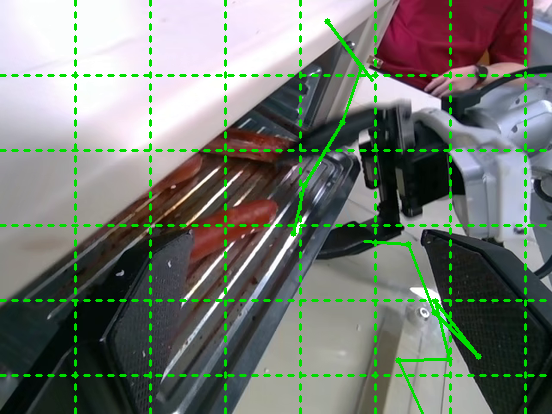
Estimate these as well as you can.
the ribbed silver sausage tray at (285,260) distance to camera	0.183 metres
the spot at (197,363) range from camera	0.137 metres
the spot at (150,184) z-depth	0.063 metres
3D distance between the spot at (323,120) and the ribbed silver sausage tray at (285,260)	0.138 metres
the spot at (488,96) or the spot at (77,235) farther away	The spot at (488,96)
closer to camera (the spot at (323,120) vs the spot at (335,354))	The spot at (335,354)
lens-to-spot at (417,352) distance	0.252 metres
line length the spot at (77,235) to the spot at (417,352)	0.263 metres
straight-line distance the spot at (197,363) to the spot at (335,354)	0.128 metres
